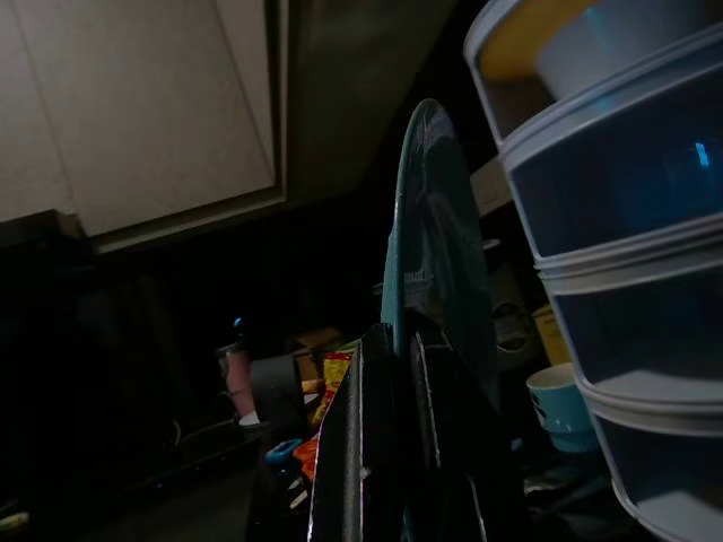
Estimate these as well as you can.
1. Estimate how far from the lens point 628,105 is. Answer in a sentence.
Relative to the camera, point 628,105 sits at a depth of 0.274 m.
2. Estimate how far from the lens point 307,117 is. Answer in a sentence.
Relative to the camera, point 307,117 sits at a depth of 0.711 m.
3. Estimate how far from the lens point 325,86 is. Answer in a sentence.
Relative to the camera, point 325,86 sits at a depth of 0.629 m.
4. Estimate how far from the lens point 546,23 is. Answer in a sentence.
Relative to the camera, point 546,23 sits at a depth of 0.329 m.
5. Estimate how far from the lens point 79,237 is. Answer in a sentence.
Relative to the camera, point 79,237 sits at a depth of 0.895 m.
